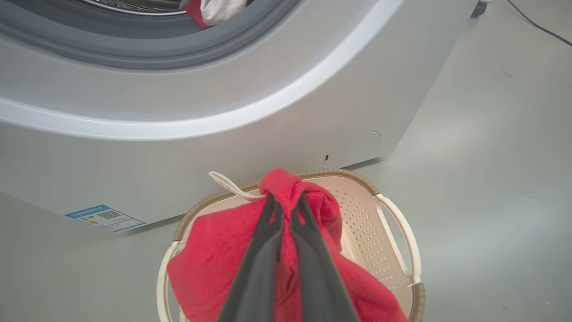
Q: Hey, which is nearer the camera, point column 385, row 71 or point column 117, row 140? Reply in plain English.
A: The closer one is point column 117, row 140.
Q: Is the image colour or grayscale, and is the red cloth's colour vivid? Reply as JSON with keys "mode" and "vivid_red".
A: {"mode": "colour", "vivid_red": true}
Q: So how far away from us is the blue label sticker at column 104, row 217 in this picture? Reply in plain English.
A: About 33.3 cm.
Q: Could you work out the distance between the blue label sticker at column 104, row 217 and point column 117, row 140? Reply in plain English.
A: They're about 19.3 cm apart.
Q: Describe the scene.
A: A dark two-fingered gripper holds a bright red cloth above a beige laundry basket with holes in its side. Behind it is a silver front-loading machine with some red and white fabric inside its round opening. The floor is a plain grey.
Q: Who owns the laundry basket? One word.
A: Unknown
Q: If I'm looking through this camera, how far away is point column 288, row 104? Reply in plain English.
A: Depth: 25.0 cm.
